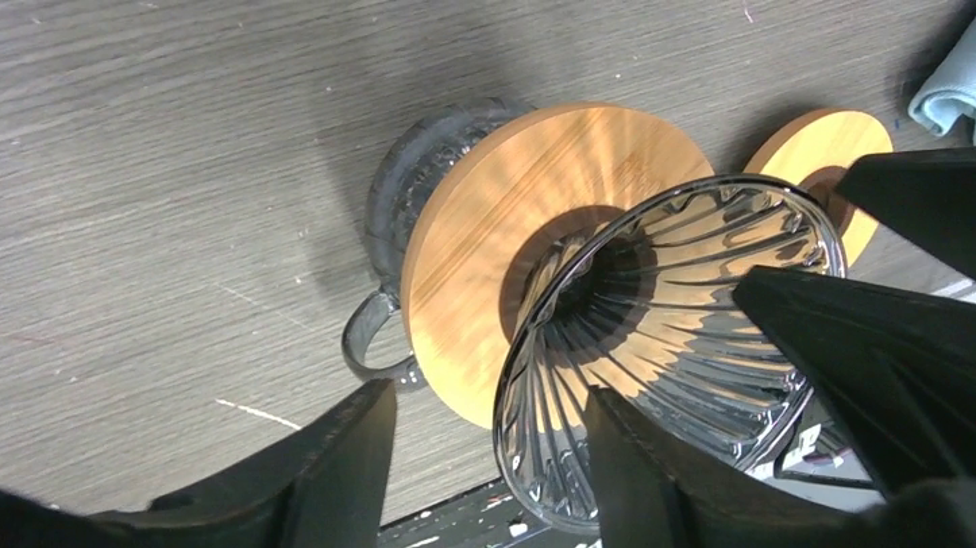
From fingertips to the wooden collar at (x=519, y=216), what's the distance? Reply in plain English.
Approximately 6 cm.
